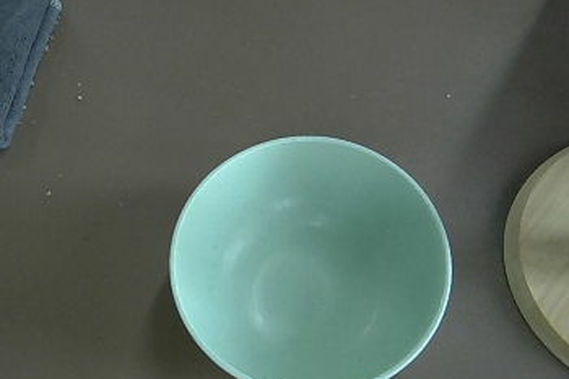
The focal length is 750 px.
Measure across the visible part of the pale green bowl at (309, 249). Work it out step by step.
Real size ≈ 13.4 cm
Opposite edges: (169, 267), (451, 267)
Apparent size = 451 - 169 = 282 px
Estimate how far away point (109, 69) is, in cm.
48.9
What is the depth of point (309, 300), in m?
0.41
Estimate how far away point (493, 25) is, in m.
0.47
